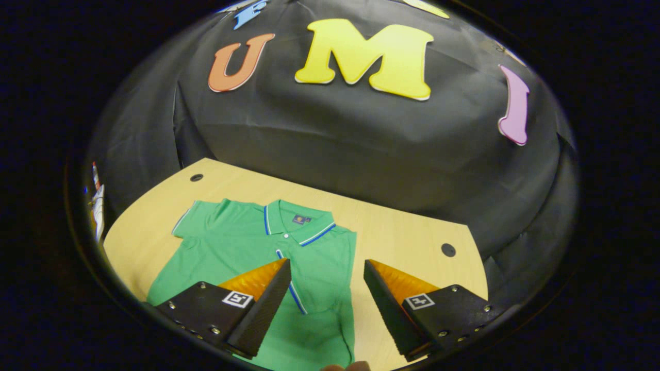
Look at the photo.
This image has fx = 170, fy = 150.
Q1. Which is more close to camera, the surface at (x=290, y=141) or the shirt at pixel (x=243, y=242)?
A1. Looks like the shirt at pixel (x=243, y=242).

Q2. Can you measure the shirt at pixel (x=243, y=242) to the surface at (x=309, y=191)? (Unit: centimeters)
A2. Around 26.9 centimeters.

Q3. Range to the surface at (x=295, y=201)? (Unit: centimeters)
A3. Looks like 45.1 centimeters.

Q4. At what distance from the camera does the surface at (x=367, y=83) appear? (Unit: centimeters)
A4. About 32.0 centimeters.

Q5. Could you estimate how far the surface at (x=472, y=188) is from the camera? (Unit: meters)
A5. Approximately 0.364 meters.

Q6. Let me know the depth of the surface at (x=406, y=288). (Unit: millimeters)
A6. Close to 84 millimeters.

